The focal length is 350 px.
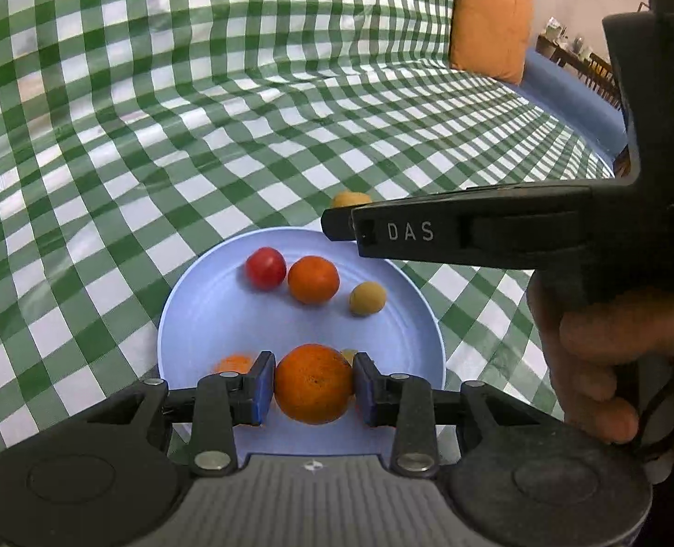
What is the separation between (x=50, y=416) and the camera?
0.514 ft

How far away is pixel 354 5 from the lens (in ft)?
1.69

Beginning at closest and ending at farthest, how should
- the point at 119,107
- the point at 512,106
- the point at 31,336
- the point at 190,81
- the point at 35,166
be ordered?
the point at 31,336 → the point at 35,166 → the point at 119,107 → the point at 190,81 → the point at 512,106

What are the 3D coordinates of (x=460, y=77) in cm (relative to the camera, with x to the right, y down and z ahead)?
(34.0, -53.0, 78.1)

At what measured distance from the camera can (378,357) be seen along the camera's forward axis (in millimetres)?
250

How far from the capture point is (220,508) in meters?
0.04

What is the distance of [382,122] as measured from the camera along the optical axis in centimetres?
48.6

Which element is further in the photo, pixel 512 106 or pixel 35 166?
pixel 512 106

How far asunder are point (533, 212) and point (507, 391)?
23.5 cm

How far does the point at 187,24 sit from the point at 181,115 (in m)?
0.14

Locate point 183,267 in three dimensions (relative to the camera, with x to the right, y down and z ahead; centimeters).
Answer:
(-12.1, -0.5, 25.2)

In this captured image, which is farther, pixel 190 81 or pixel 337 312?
pixel 190 81

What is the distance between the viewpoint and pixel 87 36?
25.0 cm

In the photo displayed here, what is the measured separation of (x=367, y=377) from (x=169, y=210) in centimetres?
24.8

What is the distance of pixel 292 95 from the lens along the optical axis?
1.441ft

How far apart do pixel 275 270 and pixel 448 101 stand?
2.015 ft

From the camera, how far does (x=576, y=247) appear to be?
7.0 centimetres

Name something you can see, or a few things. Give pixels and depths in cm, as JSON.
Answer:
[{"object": "tan round fruit", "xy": [367, 298], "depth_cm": 25.8}, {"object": "orange cushion", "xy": [488, 23], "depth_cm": 79.3}, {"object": "tangerine", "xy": [313, 279], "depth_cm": 24.6}, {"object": "light blue plate", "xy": [214, 320], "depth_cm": 23.3}, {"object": "blue seat", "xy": [571, 102], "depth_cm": 96.2}, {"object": "red tomato", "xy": [266, 267], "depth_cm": 24.7}]
